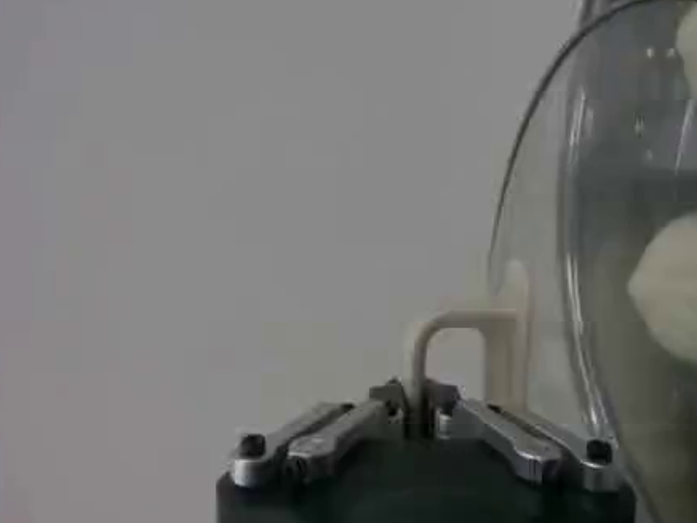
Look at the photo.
Relative to the camera, the spot at (43, 171) sits at a depth of 530 millimetres.
The depth of the spot at (378, 280) is 520 millimetres.
Taking depth into account, the spot at (64, 155) and the spot at (72, 443) are 286 millimetres apart.
The image puts the spot at (75, 458) at a depth of 549 millimetres.
The spot at (499, 67) lies at roughly 497 millimetres from the camera.
The straight-line distance between the spot at (378, 280) and the spot at (499, 67) is 237 millimetres.
The distance between the camera and the spot at (392, 50) comes out to 502 millimetres.
The z-distance from the camera to the spot at (64, 155) is 527 millimetres.
